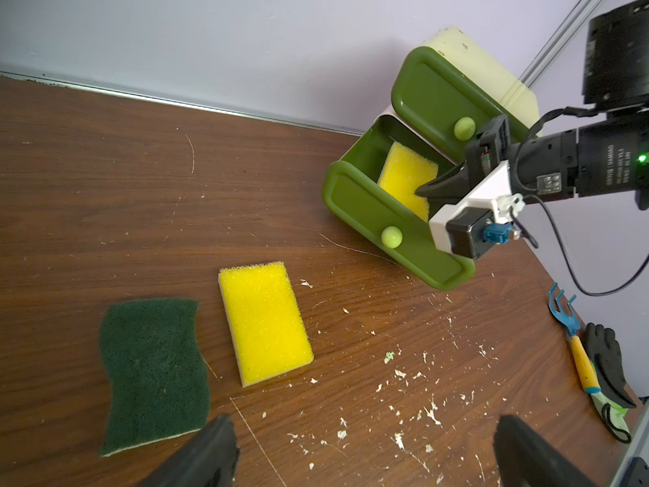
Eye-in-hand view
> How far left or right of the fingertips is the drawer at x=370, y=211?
0.9 centimetres to the right
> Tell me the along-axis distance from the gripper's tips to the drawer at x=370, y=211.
24.2 centimetres
